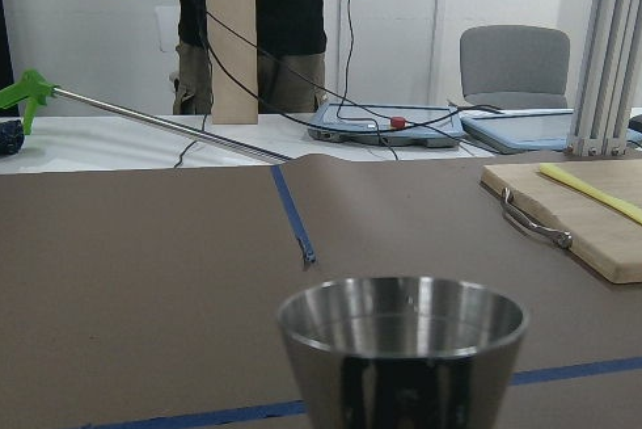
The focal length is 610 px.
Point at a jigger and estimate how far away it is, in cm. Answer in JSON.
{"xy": [401, 388], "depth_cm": 16.5}
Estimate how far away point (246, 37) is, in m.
1.21
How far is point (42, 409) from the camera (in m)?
0.30
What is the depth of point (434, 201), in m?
0.60
